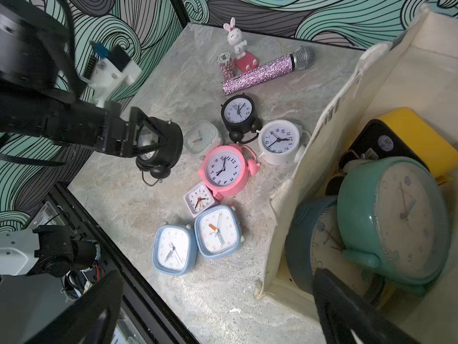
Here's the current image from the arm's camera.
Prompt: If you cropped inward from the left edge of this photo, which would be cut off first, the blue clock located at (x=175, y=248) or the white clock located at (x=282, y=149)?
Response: The blue clock.

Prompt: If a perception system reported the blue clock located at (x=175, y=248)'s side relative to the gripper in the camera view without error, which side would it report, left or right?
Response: Left.

